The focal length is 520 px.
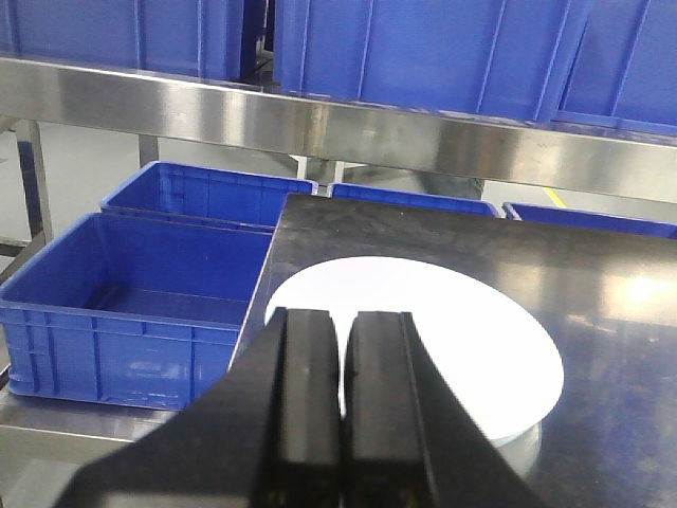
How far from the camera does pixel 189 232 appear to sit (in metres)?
1.049

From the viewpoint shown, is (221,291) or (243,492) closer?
(243,492)

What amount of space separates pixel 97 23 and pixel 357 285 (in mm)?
385

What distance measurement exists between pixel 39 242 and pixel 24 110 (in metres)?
0.994

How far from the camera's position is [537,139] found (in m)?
0.534

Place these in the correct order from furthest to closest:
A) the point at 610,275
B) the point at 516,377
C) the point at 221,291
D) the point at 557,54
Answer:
the point at 221,291, the point at 557,54, the point at 610,275, the point at 516,377

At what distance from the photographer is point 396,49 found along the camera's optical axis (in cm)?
51.6

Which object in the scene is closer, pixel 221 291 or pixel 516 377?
pixel 516 377

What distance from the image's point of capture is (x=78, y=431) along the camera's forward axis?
0.753 metres

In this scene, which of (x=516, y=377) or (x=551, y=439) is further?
(x=516, y=377)

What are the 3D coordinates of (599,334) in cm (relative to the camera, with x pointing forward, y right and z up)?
(38.6, 19.6, -7.5)

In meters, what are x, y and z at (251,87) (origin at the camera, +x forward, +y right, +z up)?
(0.552, -0.080, 0.151)

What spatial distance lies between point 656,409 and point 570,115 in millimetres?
443

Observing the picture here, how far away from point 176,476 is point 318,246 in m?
0.411

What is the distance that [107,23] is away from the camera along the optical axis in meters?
0.535

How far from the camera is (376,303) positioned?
0.383 metres

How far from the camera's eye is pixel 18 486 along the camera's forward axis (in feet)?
3.593

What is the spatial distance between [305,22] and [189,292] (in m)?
0.739

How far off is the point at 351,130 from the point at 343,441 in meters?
0.477

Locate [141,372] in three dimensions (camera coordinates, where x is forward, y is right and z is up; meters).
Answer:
(0.786, -0.277, -0.208)

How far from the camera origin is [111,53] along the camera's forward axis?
0.547 meters

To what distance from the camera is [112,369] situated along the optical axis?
0.786 m

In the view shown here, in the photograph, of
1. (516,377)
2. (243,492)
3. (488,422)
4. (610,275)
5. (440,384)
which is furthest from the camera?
(610,275)
